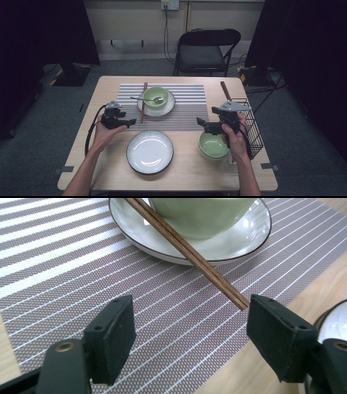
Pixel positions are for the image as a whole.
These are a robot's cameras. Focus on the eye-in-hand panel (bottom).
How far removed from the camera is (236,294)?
0.446ft

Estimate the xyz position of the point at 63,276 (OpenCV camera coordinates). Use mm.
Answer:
(-103, -18, 171)

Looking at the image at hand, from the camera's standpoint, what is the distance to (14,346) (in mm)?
135

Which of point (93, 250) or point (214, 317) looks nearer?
point (214, 317)

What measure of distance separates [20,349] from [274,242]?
0.940 ft

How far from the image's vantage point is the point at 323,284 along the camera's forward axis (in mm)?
206

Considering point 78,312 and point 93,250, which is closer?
point 78,312

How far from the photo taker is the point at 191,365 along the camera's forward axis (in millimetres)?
142

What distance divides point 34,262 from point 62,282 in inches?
1.54

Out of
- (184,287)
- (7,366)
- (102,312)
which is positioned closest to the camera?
(102,312)

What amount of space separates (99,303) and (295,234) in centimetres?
26.8

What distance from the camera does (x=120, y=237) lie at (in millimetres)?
207

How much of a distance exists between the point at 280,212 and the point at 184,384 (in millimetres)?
283

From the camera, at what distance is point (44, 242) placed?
0.19m

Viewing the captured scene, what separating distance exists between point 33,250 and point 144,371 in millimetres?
164

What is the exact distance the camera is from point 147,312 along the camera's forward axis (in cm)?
16.1

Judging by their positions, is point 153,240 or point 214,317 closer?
point 214,317

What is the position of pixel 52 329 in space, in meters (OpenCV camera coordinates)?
(-0.096, 0.027, 0.144)

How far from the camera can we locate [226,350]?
15.2 centimetres

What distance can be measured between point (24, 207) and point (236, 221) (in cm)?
24.3

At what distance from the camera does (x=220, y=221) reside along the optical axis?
164 millimetres

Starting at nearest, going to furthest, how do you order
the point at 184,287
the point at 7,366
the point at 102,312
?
the point at 102,312 < the point at 7,366 < the point at 184,287

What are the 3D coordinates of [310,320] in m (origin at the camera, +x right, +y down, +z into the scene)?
(0.134, 0.024, 0.177)
